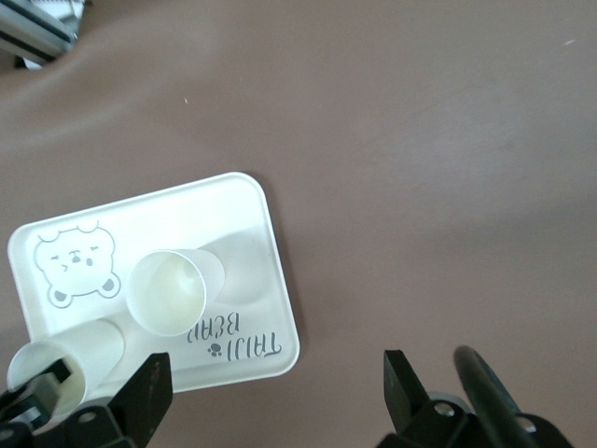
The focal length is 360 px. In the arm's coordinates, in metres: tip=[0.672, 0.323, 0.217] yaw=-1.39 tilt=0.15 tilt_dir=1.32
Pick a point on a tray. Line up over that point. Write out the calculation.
Tray: pixel (71, 260)
Going straight down, the gripper lands at: (318, 270)
Error right in the image: about -0.286 m
Error up in the image: about 0.010 m
Image right, in the arm's axes = (cos(yaw), sin(yaw)) = (cos(-1.39), sin(-1.39)) = (0.180, -0.984)
Image up, in the arm's axes = (-sin(yaw), cos(yaw)) = (0.984, 0.180)
Move = error right * image right + error up * image up = -0.286 * (0.180, -0.984) + 0.010 * (0.984, 0.180) = (-0.042, 0.283) m
Goal = tip + move = (0.672, 0.323) + (-0.042, 0.283) = (0.630, 0.606) m
Length of the move = sqrt((-0.042)^2 + 0.283^2) = 0.286 m
Lined up before the move (within 0.02 m)? 0.286 >= 0.02, so no
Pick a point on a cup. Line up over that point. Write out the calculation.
Cup: pixel (90, 347)
Going straight down, the gripper lands at: (318, 270)
Error right in the image: about -0.227 m
Error up in the image: about -0.070 m
Image right, in the arm's axes = (cos(yaw), sin(yaw)) = (cos(-1.39), sin(-1.39)) = (0.180, -0.984)
Image up, in the arm's axes = (-sin(yaw), cos(yaw)) = (0.984, 0.180)
Move = error right * image right + error up * image up = -0.227 * (0.180, -0.984) + (-0.070) * (0.984, 0.180) = (-0.110, 0.211) m
Goal = tip + move = (0.672, 0.323) + (-0.110, 0.211) = (0.562, 0.534) m
Length of the move = sqrt((-0.110)^2 + 0.211^2) = 0.238 m
Lined up before the move (within 0.02 m)? 0.238 >= 0.02, so no
